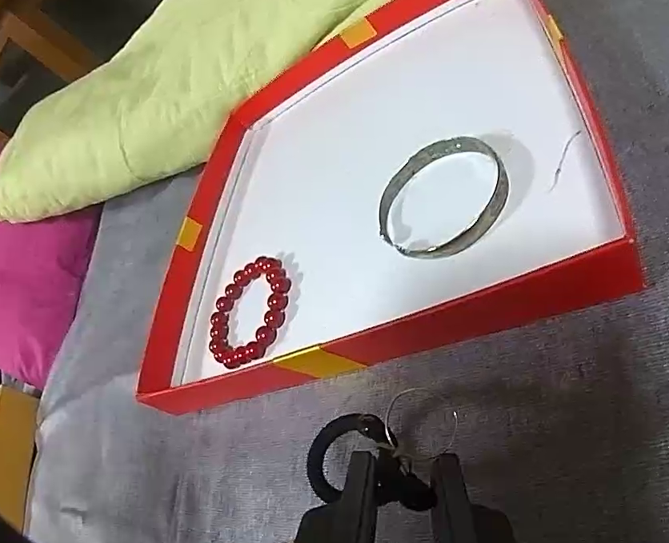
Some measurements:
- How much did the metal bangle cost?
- Can't tell from the photo.
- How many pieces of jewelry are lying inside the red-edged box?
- Two.
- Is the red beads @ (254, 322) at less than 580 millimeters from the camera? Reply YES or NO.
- YES.
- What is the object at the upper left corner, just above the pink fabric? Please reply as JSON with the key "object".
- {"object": "light green pillow or folded cloth"}
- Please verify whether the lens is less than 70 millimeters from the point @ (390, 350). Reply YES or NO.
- NO.
